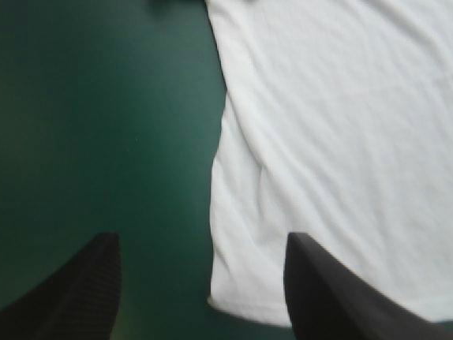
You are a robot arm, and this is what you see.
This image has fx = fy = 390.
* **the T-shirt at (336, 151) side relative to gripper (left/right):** right
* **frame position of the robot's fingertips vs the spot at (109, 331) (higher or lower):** higher
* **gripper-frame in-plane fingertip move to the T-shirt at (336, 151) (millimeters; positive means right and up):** 124, -50
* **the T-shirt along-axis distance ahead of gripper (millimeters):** 235
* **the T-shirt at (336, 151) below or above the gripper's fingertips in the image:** above
